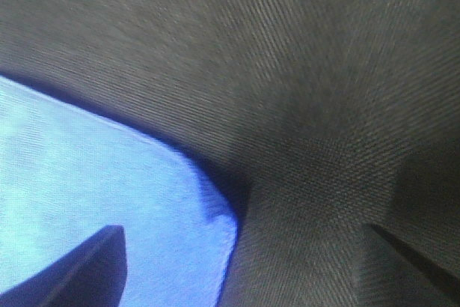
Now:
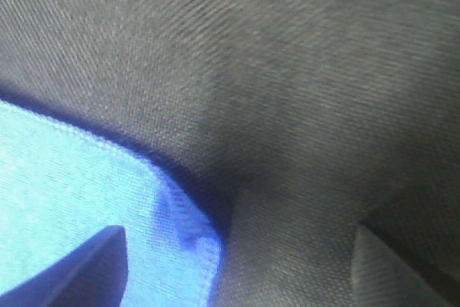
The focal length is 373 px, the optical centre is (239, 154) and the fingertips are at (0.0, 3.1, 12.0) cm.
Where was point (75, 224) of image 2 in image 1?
[117, 206]
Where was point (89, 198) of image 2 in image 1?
[129, 185]
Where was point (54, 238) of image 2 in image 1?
[98, 218]
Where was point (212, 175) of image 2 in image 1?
[233, 167]
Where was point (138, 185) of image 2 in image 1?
[171, 174]
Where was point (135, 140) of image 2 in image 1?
[171, 137]
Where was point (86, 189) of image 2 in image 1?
[130, 177]
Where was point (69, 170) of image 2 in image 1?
[116, 161]
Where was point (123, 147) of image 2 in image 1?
[161, 142]
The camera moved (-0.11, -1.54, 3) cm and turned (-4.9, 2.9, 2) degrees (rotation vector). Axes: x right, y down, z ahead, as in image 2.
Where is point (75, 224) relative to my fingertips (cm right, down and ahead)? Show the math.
In image 1: (117, 206)
Lens distortion: small
Corrected for the turn = (117, 206) rotated by (4.9, -2.9, -2) degrees = (98, 179)
Shift in y = 179 − 224 = -45 px
Pixels from centre = 179 − 154 = 25 px
Depth = (focal length × move down − pixels from centre × move ahead) ÷ shift = (373 × (-1.54) − 25 × 3) ÷ (-45) = (-574.42 − 75) ÷ (-45) = -649.42 ÷ (-45) = 14.4 cm
Right of the camera = (x − centre x) × depth ÷ focal length = (75 − 239) × 14.4 ÷ 373 = -6.3 cm
Down from the camera = (y − centre y) × depth ÷ focal length = (224 − 154) × 14.4 ÷ 373 = 2.7 cm
Offset = (right, down, depth) − fingertips = (-6.3, 2.7, 14.4) − (0.0, 3.1, 12.0) = (-6.3, -0.4, 2.4) cm
If I closed now, would that point be between the fingertips? no
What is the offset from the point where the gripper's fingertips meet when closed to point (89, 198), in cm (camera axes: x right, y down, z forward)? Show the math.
In image 1: (129, 185)
Lens distortion: small
Corrected for the turn = (129, 185) rotated by (4.9, -2.9, -2) degrees = (109, 157)
Shift in y = 157 − 198 = -41 px
Pixels from centre = 157 − 154 = 3 px
Depth = (focal length × move down − pixels from centre × move ahead) ÷ shift = (373 × (-1.54) − 3 × 3) ÷ (-41) = (-574.42 − 9) ÷ (-41) = -583.42 ÷ (-41) = 14.2 cm
Right of the camera = (x − centre x) × depth ÷ focal length = (89 − 239) × 14.2 ÷ 373 = -5.7 cm
Down from the camera = (y − centre y) × depth ÷ focal length = (198 − 154) × 14.2 ÷ 373 = 1.7 cm
Offset = (right, down, depth) − fingertips = (-5.7, 1.7, 14.2) − (0.0, 3.1, 12.0) = (-5.7, -1.4, 2.2) cm
If I closed now, would that point be between the fingertips? no
